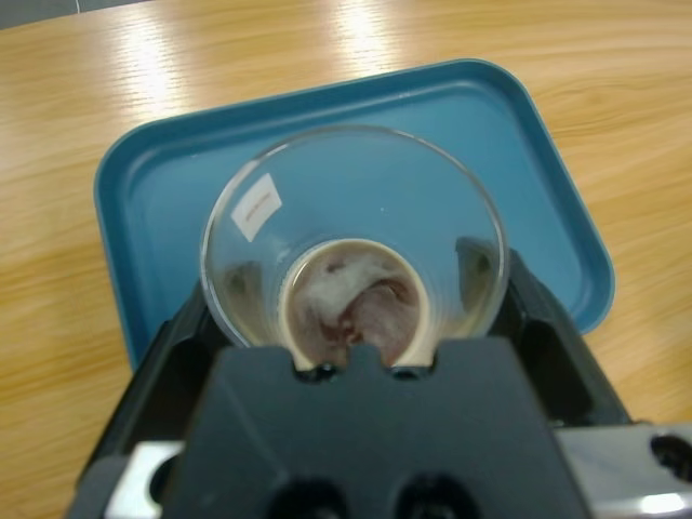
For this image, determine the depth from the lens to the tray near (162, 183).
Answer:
Approximately 16.4 centimetres.
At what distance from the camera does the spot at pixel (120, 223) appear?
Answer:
Approximately 15.5 centimetres.
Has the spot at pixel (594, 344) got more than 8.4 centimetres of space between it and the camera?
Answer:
Yep.
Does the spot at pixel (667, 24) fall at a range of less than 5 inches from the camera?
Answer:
Nope.
